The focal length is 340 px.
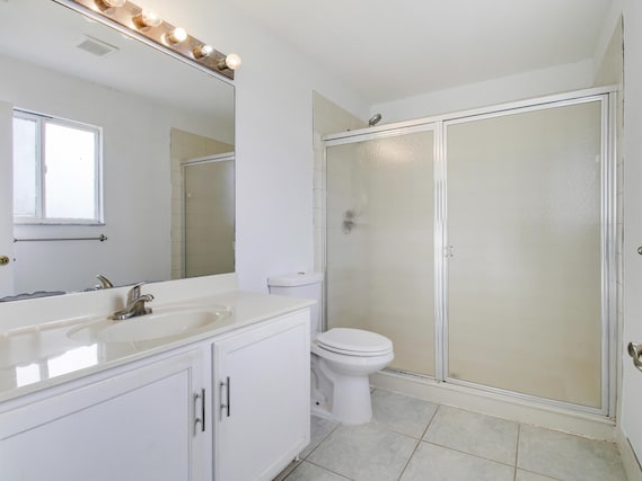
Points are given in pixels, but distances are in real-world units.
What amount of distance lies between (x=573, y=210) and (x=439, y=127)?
0.93m

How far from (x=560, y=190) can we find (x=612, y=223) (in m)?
0.30

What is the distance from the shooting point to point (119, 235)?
1.41 metres

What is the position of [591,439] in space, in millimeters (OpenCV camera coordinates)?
(1442, 1063, 1785)

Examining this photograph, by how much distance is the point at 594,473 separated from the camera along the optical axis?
1527mm

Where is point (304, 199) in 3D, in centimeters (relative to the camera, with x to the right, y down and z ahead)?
(-12, -29, 245)

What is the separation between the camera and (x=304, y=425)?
1526mm

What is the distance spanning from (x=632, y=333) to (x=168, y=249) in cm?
215

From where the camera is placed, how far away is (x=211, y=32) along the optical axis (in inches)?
68.6

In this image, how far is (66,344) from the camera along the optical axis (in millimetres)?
957

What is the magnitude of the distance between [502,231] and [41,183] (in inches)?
89.9

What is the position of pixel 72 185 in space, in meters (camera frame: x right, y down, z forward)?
(-0.93, -0.21, 1.27)

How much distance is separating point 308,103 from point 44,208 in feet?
5.83

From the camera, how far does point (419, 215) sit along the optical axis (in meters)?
2.35

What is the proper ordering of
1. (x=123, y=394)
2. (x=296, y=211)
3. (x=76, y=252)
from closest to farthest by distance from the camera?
1. (x=123, y=394)
2. (x=76, y=252)
3. (x=296, y=211)

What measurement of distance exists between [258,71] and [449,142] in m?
1.29

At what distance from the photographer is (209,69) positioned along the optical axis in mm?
1727

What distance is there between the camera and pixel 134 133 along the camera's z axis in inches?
57.5

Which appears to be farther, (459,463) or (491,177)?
(491,177)

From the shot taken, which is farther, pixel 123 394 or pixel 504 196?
pixel 504 196

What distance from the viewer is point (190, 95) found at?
1.68 m

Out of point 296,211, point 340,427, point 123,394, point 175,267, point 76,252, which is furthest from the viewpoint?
point 296,211

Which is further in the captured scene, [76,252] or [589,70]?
[589,70]
